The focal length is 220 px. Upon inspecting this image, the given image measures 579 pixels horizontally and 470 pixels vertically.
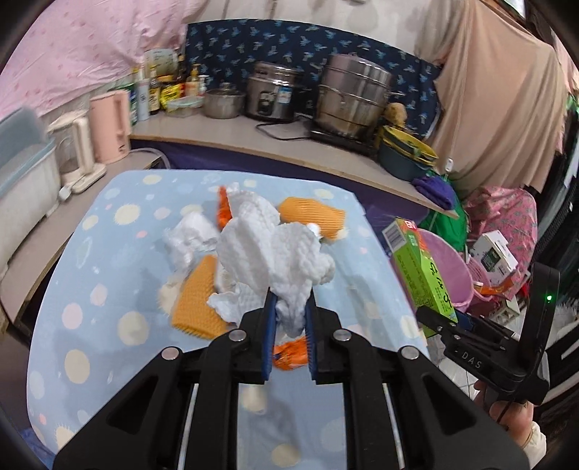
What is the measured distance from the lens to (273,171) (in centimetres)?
66.4

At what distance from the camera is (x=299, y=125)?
2.989 ft

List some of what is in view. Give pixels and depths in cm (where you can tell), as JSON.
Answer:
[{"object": "green carton", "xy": [422, 268], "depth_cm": 21.2}, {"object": "orange foam net sleeve", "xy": [311, 215]}, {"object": "table", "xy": [109, 289], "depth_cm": 25.2}, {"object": "crumpled white paper towel", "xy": [275, 253]}, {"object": "pink bin", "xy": [456, 268], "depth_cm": 48.6}]

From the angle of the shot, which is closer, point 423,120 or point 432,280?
point 432,280

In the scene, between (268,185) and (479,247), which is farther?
(479,247)

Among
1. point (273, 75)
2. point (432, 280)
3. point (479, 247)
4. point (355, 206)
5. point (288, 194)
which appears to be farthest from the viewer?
point (479, 247)

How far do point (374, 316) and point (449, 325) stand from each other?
0.19 meters

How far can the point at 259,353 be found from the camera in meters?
0.07

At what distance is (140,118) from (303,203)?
0.85 meters

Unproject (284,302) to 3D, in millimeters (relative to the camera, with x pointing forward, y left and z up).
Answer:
(111, 3, -35)

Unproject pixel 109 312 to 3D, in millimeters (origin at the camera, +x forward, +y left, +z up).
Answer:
(229, 261, -113)

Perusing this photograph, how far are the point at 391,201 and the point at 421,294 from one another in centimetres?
65.0

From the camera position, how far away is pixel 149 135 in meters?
0.61

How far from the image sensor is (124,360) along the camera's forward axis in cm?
19.3

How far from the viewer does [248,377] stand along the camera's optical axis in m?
0.06

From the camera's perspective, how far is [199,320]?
246 millimetres

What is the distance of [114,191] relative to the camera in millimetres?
406

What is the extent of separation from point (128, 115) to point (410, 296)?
2.712ft
